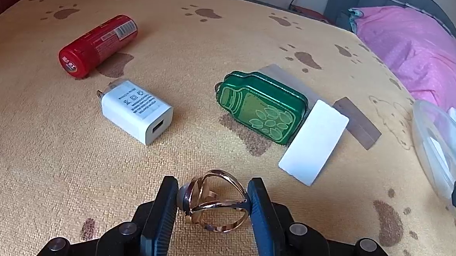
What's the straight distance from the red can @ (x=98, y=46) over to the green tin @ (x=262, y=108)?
Around 15.1 cm
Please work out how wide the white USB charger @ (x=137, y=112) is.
Around 3.2 cm
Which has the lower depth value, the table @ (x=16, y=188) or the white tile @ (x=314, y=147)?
The table
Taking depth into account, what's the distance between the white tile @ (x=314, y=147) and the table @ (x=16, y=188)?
Around 20.7 cm
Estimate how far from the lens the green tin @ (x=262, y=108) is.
Around 17.0 cm
